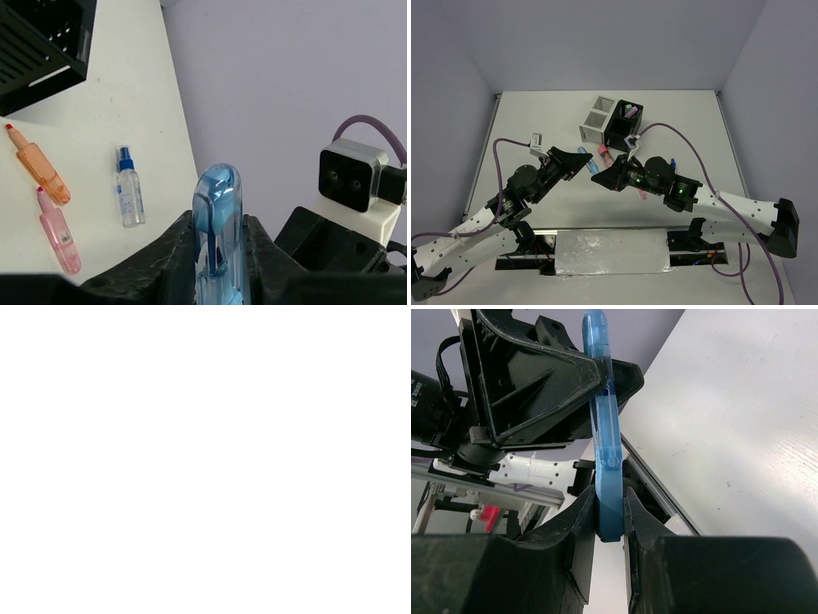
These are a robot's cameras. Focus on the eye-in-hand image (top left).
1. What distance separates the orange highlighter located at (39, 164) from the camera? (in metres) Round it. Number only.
0.41
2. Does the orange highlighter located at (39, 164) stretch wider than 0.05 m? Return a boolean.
False
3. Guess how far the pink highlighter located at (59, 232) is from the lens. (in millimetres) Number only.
414
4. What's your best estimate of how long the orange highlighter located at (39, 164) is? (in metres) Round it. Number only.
0.11
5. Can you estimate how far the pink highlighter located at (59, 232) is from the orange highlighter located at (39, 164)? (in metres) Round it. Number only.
0.09
